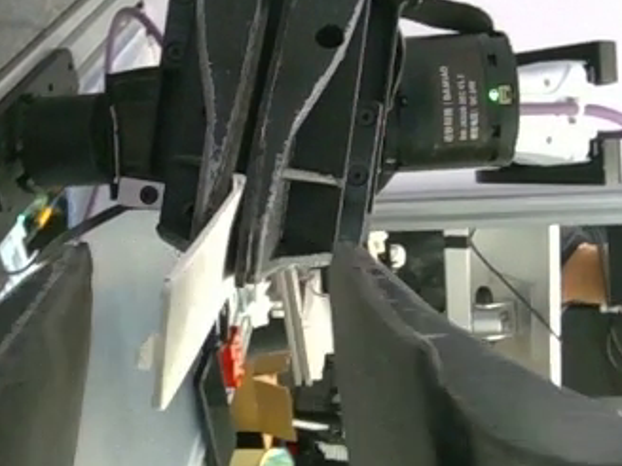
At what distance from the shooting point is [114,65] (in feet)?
2.327

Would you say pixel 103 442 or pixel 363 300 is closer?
pixel 363 300

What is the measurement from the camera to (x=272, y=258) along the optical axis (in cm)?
20.0

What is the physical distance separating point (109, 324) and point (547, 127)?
389mm

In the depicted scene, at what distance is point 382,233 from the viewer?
3.243 feet

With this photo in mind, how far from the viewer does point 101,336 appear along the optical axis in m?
0.677

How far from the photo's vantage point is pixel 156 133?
10.17 inches

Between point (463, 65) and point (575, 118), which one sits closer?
point (463, 65)

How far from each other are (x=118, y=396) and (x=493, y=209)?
17.35 inches

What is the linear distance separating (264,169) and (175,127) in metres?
0.071

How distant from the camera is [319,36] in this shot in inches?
8.82

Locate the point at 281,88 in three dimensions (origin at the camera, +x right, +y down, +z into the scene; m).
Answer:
(-0.008, -0.037, 0.204)

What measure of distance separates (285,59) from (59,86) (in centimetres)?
42.3

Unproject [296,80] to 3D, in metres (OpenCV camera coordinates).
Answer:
(-0.004, -0.039, 0.208)

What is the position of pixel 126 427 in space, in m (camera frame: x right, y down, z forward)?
(-0.165, 0.170, 0.725)

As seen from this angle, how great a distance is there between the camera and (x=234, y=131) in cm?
19.3

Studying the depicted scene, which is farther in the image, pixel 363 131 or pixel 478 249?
pixel 478 249

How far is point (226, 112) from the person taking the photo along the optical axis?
196 mm

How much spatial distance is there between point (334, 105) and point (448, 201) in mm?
678

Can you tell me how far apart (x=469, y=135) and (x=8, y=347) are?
0.852ft

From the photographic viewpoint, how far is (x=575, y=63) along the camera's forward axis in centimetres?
54.2

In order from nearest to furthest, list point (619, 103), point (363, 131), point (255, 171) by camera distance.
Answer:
point (255, 171) < point (363, 131) < point (619, 103)

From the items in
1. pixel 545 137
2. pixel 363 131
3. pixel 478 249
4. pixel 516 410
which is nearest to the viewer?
pixel 516 410
